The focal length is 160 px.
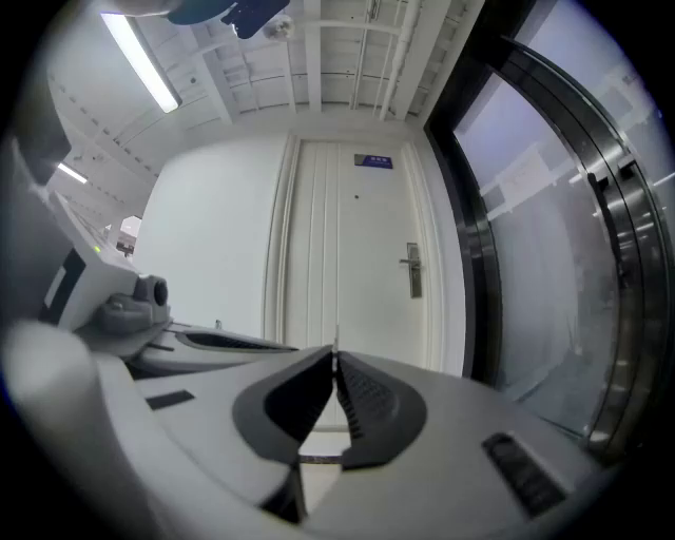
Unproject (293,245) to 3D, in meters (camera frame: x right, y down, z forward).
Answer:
(-0.241, -0.126, 0.870)

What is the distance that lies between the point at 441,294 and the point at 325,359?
0.941m

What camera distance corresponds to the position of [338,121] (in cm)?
104.2

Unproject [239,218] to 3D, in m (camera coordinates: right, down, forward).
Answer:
(-0.574, -0.290, 0.840)

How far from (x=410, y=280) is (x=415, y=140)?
1181 millimetres

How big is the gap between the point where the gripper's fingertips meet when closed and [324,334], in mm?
743

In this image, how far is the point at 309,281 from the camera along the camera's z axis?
83.8cm

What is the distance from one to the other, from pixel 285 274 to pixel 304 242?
0.689 feet

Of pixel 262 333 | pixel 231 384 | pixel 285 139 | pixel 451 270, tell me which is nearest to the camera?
pixel 231 384

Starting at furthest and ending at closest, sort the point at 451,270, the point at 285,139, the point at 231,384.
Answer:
1. the point at 285,139
2. the point at 451,270
3. the point at 231,384

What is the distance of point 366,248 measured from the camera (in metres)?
0.885

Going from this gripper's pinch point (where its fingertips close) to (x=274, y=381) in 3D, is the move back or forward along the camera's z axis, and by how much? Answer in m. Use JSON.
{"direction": "back", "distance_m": 0.051}

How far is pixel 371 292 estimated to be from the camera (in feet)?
2.763

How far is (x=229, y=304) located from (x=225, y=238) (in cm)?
37.8

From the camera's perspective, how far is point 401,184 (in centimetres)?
98.2

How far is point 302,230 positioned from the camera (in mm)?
888

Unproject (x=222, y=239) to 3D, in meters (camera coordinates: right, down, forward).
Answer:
(-0.674, -0.163, 0.813)

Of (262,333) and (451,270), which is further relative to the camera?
(451,270)

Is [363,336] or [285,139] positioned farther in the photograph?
[285,139]

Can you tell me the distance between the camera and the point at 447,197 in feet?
3.129

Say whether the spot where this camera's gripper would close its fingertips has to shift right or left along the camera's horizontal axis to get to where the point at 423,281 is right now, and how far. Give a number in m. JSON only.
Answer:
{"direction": "right", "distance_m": 0.510}

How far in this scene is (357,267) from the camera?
86.4 centimetres

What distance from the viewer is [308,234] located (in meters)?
0.885

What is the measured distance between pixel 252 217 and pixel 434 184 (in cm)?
123.8

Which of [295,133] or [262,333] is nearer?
[262,333]

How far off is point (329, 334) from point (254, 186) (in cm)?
99.9

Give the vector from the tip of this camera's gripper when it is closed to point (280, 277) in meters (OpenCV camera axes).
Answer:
(-0.288, 0.000, 0.695)
